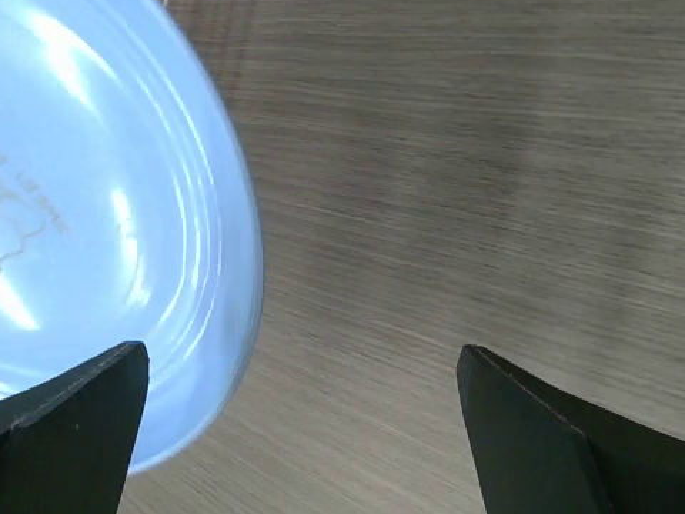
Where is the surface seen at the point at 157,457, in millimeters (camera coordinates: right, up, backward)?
(-60, -65, -174)

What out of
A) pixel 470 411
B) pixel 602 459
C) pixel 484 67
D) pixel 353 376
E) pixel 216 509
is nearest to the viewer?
pixel 602 459

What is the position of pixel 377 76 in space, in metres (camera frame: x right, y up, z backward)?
(0.019, 0.099, -0.314)

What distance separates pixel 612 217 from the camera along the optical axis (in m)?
0.244

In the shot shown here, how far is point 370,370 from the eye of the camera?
30.6 centimetres

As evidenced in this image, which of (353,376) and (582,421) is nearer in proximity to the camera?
(582,421)

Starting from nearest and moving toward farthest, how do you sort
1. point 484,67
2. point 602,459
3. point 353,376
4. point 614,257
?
point 602,459 → point 614,257 → point 484,67 → point 353,376

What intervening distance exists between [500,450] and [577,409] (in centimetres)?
2.4

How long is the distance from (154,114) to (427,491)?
9.05 inches

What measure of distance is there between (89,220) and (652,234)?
0.706 ft

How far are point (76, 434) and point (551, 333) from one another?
21.1cm

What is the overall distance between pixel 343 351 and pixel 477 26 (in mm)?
183

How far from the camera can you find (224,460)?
1.189ft

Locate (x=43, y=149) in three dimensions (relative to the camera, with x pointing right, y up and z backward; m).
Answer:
(-0.087, 0.031, -0.158)

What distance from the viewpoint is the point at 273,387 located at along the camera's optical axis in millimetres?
343

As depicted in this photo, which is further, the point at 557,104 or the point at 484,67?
the point at 484,67

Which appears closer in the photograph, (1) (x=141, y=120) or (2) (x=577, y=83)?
(1) (x=141, y=120)

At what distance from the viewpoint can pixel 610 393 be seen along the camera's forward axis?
0.240 metres

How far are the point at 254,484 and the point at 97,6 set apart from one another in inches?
11.70

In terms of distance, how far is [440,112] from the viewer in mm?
292

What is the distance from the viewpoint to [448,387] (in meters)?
0.280

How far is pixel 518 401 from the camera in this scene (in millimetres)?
107

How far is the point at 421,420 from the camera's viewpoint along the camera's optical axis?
287mm
